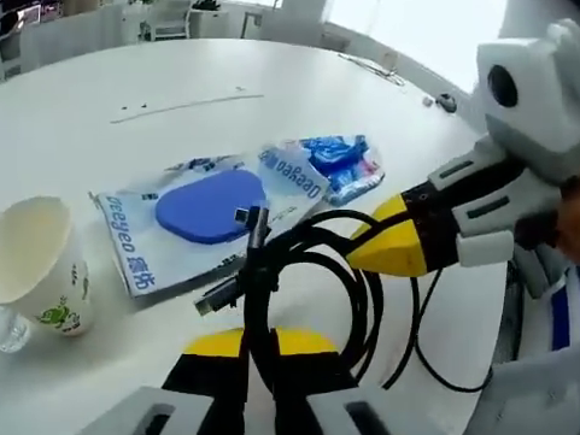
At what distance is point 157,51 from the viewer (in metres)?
0.56

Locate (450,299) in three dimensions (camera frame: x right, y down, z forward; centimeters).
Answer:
(19.4, 9.6, 24.8)

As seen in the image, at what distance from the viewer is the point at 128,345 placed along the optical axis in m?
0.13

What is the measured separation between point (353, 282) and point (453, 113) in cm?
173.9

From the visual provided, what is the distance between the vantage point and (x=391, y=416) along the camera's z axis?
0.05 metres

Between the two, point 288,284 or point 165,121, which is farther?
point 165,121

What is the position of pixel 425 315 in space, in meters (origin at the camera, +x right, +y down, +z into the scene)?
(0.143, 0.100, 0.224)

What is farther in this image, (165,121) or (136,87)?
(136,87)

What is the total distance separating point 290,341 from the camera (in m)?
0.09

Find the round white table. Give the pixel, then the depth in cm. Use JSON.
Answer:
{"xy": [109, 87], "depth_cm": 35.5}

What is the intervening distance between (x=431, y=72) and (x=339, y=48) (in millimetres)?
948

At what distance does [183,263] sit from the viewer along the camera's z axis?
17.8cm

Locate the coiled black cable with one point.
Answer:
(333, 291)

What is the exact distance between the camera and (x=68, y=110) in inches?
10.91

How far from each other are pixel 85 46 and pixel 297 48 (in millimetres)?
2065

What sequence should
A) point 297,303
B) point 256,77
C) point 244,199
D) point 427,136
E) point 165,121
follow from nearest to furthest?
point 297,303 < point 244,199 < point 165,121 < point 256,77 < point 427,136

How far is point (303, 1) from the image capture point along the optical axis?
212.6 cm

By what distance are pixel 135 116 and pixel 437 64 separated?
2.44 m

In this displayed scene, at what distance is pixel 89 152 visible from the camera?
0.23 m
